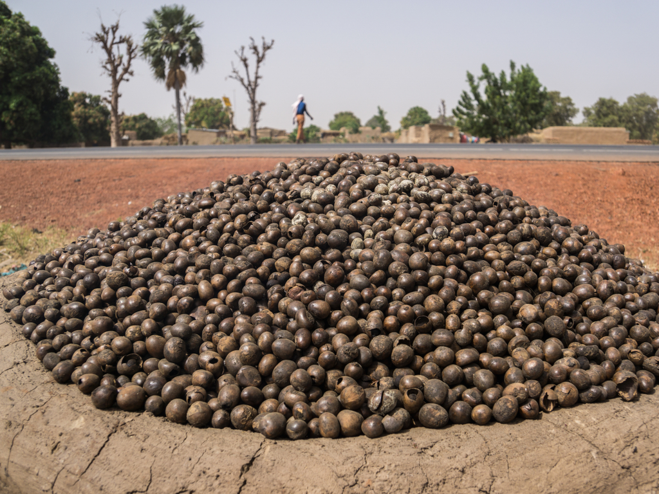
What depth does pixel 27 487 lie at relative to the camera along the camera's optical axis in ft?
9.74

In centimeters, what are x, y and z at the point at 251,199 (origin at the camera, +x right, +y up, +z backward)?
(-100, 61, -529)

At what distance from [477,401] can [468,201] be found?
2.48 metres

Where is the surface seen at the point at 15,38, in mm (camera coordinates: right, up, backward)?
(-19958, 13244, -26375)

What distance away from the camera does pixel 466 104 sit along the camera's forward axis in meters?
27.1

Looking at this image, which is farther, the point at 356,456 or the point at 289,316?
the point at 289,316

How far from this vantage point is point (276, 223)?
15.6 ft

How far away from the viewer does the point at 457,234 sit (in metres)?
4.46

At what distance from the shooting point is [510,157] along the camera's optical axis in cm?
1235

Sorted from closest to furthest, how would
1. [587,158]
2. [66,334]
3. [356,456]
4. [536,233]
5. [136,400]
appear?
[356,456]
[136,400]
[66,334]
[536,233]
[587,158]

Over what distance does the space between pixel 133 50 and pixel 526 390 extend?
1287 inches

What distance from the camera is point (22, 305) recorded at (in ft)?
15.3

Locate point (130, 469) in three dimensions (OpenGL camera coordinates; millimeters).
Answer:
(-1346, -1507, -2803)

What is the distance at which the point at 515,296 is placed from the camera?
164 inches

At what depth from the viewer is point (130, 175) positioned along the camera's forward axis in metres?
12.6

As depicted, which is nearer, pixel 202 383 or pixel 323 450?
pixel 323 450

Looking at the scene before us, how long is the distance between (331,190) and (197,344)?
249 centimetres

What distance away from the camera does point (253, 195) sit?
17.5 ft

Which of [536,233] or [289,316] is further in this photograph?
[536,233]

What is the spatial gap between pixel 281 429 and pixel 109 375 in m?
1.65

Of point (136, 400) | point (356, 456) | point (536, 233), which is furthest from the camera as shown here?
point (536, 233)

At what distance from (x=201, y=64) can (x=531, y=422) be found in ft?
107

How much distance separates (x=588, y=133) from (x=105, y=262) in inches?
1026
